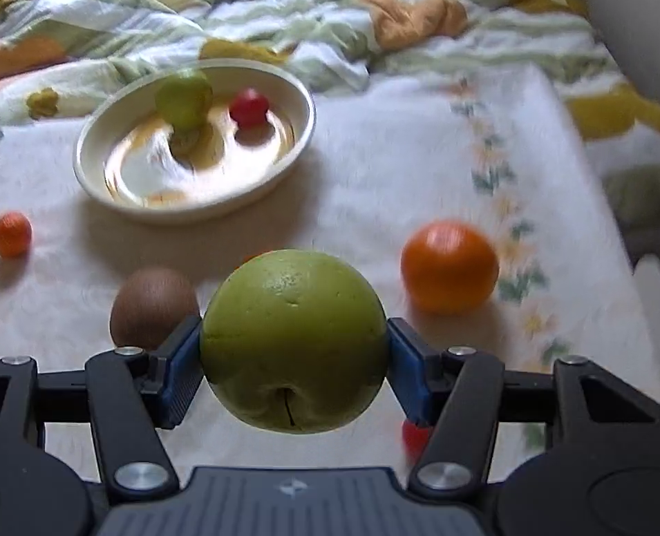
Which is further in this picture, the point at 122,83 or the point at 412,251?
the point at 122,83

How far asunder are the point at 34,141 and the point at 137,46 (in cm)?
53.8

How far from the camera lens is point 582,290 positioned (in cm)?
30.2

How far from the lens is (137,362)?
98 mm

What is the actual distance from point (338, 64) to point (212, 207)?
508 mm

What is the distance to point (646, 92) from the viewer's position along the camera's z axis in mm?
923

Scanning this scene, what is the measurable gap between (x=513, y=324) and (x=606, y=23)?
112.2 centimetres

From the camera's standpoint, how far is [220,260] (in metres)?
0.339

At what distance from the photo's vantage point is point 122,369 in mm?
90

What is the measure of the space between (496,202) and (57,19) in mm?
937

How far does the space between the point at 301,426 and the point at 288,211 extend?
0.838 feet

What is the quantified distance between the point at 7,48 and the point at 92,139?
2.328 ft

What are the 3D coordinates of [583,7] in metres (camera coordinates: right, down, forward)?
(0.614, -0.589, 0.996)

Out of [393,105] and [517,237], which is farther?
[393,105]

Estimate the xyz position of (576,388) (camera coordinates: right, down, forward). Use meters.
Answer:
(0.044, 0.022, 0.082)

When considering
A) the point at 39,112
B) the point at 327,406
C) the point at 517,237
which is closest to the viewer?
the point at 327,406

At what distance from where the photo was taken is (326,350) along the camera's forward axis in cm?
11.4

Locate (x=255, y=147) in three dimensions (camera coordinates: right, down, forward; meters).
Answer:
(-0.059, -0.096, 0.402)

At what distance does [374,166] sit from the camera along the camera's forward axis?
0.390m

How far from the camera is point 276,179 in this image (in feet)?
1.133

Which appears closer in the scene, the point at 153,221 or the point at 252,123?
the point at 153,221

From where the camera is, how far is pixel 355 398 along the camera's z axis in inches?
4.74

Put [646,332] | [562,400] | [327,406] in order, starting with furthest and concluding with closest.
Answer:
[646,332] → [327,406] → [562,400]
